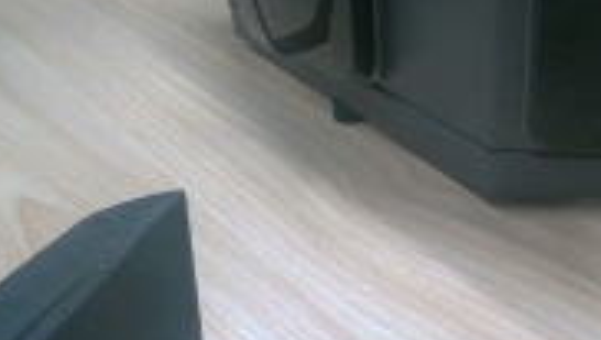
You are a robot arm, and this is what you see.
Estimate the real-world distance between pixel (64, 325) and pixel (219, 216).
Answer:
0.237 m
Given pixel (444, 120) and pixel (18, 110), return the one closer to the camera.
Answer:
pixel (444, 120)
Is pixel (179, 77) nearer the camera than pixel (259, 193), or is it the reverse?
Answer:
pixel (259, 193)
